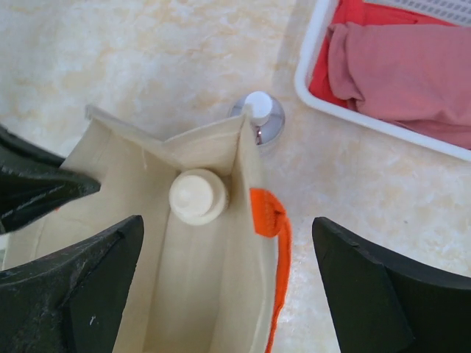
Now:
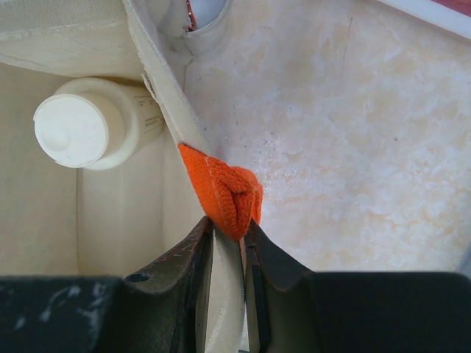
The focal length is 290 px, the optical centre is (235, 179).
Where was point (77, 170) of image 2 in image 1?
[162, 236]
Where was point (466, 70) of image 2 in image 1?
[452, 172]
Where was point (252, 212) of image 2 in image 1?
moved
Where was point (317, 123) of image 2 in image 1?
[341, 208]
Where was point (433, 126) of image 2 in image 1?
[435, 213]
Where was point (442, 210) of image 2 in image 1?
hidden
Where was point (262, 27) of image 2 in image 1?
[298, 143]
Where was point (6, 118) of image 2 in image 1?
[144, 191]
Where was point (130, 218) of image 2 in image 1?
[195, 277]
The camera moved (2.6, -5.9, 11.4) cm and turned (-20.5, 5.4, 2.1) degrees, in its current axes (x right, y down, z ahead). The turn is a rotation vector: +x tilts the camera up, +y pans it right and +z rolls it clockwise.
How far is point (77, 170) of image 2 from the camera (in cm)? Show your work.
In image 1: (162, 236)
Lens distortion: small
Corrected for the turn = (162, 236) rotated by (20.5, -5.4, -2.1) degrees = (133, 134)
Shift in x = 133 - 77 = 56 px
Pixels from centre = 133 - 235 = -102 px
Depth = (focal length × move right - pixels from centre × move ahead) / shift = (290 × 2.6 - (-102) × 11.4) / 56 = (754 - (-1162.8)) / 56 = 1916.8 / 56 = 34.2 cm
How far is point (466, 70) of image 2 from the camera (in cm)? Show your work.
In image 1: (452, 172)
Lens distortion: small
Corrected for the turn = (452, 172) rotated by (20.5, -5.4, -2.1) degrees = (424, 59)
Shift in x = 424 - 466 = -42 px
Pixels from centre = 424 - 235 = 189 px
Depth = (focal length × move right - pixels from centre × move ahead) / shift = (290 × 2.6 - 189 × 11.4) / (-42) = (754 - 2154.6) / (-42) = -1400.6 / (-42) = 33.3 cm
